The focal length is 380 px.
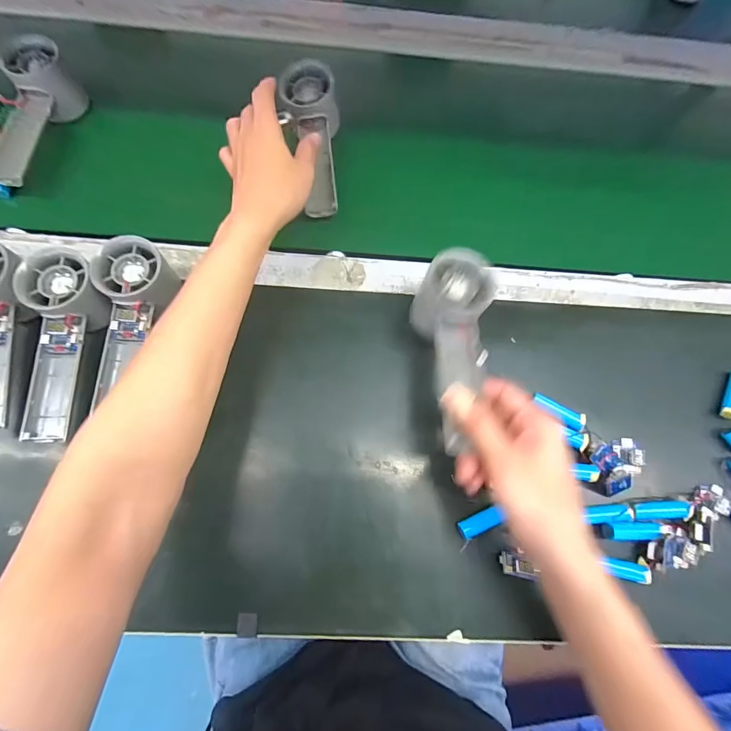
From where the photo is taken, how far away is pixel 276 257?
396 mm

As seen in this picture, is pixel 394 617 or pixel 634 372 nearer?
pixel 394 617

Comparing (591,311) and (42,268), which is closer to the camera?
(42,268)

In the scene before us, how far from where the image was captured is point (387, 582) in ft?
1.06

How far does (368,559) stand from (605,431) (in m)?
0.28

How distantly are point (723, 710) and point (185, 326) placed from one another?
0.95 meters

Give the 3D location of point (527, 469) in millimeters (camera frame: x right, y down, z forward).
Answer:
(106, 68, 251)

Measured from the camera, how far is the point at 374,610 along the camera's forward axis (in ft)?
1.04

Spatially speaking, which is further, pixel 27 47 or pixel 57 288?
pixel 27 47

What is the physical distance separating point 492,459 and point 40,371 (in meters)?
0.36

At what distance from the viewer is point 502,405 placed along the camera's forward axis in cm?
29.3

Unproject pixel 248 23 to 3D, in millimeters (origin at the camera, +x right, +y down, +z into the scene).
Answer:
(-150, -439, 491)

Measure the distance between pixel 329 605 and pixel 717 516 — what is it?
345mm

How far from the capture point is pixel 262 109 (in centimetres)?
33.5

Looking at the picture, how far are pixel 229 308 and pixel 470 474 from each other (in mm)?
214

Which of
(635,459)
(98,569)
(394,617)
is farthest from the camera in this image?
(635,459)

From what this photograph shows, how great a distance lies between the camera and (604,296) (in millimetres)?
401

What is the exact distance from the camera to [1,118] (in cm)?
38.8

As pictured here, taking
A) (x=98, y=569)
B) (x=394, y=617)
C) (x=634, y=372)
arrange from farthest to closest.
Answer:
1. (x=634, y=372)
2. (x=394, y=617)
3. (x=98, y=569)

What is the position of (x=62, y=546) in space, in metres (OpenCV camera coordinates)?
(-0.156, 0.093, 0.198)

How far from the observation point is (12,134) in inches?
14.94

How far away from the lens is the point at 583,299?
0.40 m

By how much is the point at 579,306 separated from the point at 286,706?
19.20 inches
